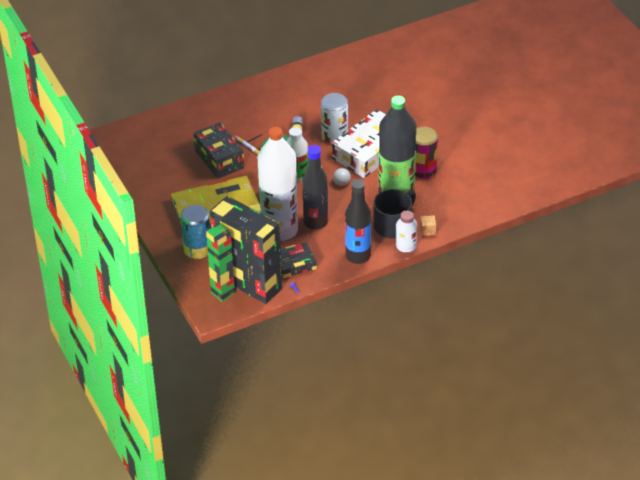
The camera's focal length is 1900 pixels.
The camera sees point (637, 124) at a depth of 4.81 m.
The nearer to the camera, of point (534, 342) and the box at pixel (251, 248), is the box at pixel (251, 248).
As far as I can tell, the bottle at pixel (406, 232) is 4.45 m from the camera.
In this image, the depth of point (241, 157) is roughly 4.68 m.
The depth at point (386, 185) is 4.56 m.
In this image, the depth of point (361, 190) is roughly 4.33 m.
